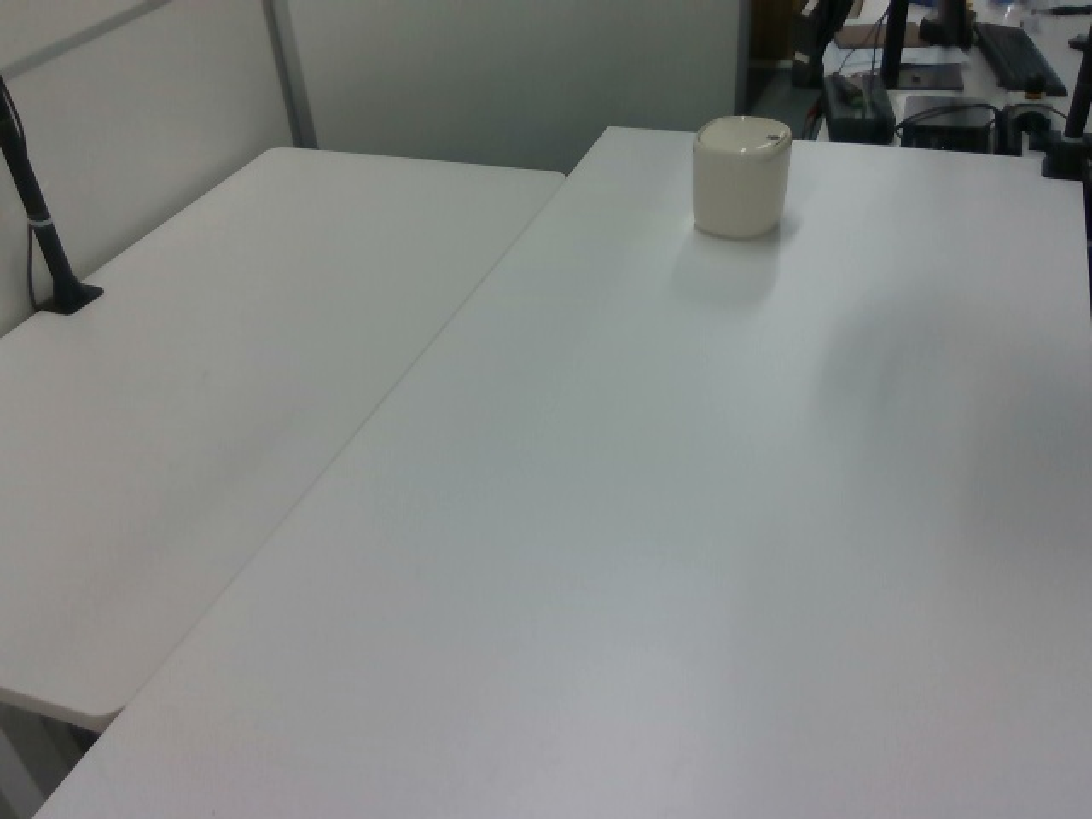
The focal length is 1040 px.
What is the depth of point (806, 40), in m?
1.12
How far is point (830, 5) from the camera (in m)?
1.12
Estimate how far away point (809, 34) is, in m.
1.11
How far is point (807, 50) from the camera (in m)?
1.14
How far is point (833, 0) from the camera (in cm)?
112.3
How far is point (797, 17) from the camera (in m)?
1.11
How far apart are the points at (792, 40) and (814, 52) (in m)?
0.04
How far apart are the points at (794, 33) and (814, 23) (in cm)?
2.8
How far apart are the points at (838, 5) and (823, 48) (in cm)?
7.4
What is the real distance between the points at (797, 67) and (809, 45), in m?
0.05
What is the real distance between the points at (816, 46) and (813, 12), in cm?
5.4
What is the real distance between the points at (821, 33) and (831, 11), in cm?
2.6
